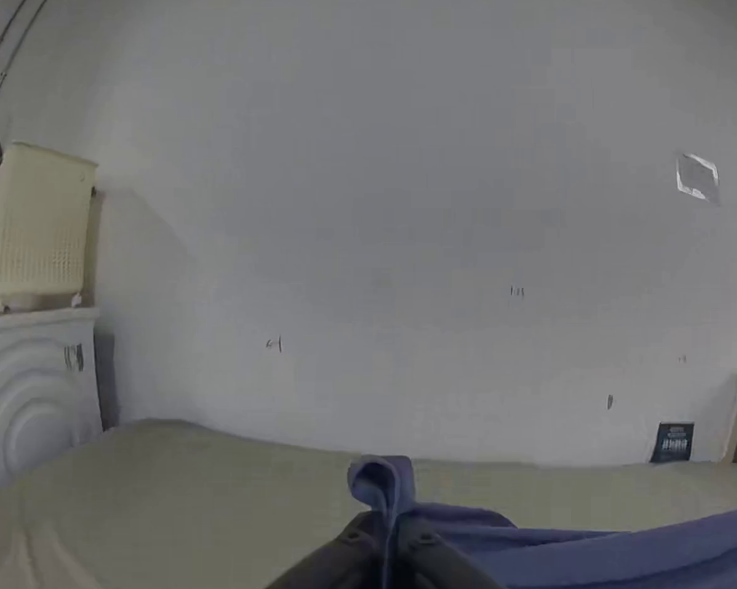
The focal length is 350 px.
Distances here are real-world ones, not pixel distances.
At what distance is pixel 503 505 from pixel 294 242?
82.0cm

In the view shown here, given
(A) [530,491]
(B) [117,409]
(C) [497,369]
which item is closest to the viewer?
(A) [530,491]

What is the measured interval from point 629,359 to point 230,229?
3.979ft

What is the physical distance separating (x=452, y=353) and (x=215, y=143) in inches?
37.08

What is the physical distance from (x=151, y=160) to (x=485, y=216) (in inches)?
42.22

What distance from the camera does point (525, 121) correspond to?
897 mm

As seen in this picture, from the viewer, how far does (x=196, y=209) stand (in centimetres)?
99.4

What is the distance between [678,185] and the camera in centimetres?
83.7

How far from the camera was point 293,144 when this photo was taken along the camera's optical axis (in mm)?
964

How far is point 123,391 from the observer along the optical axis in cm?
101.4

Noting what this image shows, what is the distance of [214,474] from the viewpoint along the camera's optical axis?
2.118 feet

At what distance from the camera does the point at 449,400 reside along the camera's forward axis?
34.82 inches

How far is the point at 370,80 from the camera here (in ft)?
3.109

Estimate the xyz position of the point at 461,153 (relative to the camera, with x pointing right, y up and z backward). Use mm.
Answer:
(243, 396, -912)

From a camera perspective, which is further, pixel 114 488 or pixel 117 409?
pixel 117 409

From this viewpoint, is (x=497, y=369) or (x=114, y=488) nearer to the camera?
(x=114, y=488)

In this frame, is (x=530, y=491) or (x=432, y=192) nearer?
(x=530, y=491)

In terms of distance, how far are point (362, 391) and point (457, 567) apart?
2.849 feet

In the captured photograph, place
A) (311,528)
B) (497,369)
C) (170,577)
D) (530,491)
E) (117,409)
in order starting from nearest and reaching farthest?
(170,577), (311,528), (530,491), (497,369), (117,409)

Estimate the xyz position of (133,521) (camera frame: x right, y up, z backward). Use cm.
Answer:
(-40.6, -34.9, -42.0)

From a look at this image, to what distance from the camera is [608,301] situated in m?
0.851

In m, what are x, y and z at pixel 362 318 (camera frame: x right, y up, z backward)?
(-0.016, -0.061, -0.921)

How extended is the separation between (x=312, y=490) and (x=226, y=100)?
1.142 meters
